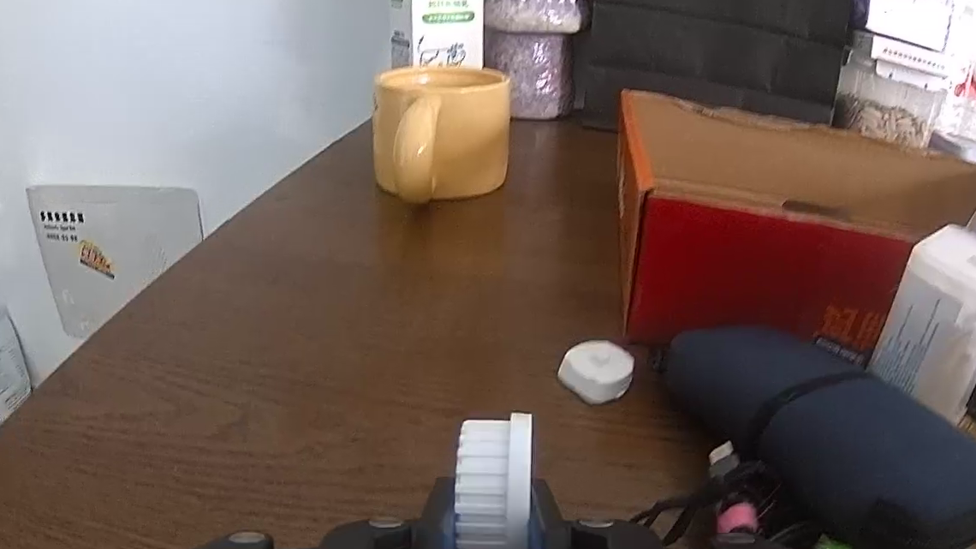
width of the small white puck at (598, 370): 3 cm
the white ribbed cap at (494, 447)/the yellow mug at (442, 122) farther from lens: the yellow mug
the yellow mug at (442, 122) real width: 9 cm
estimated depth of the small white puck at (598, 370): 25 cm
